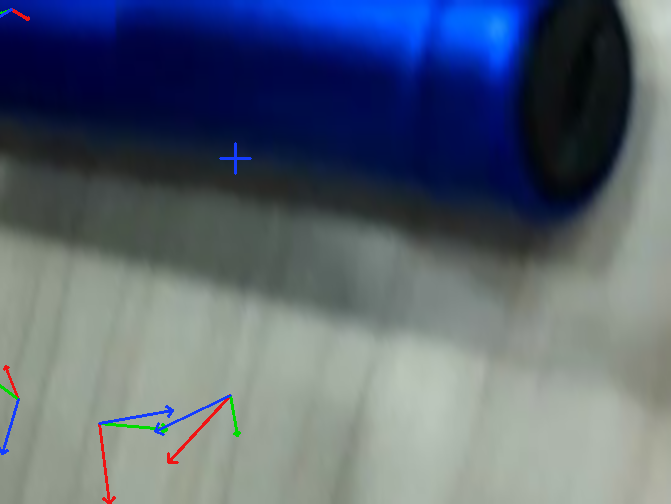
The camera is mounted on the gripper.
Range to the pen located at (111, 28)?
about 8.4 cm
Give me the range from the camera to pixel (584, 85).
about 7.2 cm
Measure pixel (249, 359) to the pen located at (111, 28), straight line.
about 2.3 cm
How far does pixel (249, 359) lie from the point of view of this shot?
about 9.3 cm
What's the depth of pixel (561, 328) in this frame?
about 7.9 cm
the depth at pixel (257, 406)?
about 9.2 cm
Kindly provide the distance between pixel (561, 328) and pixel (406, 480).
about 1.3 cm
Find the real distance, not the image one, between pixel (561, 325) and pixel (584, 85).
about 1.5 cm
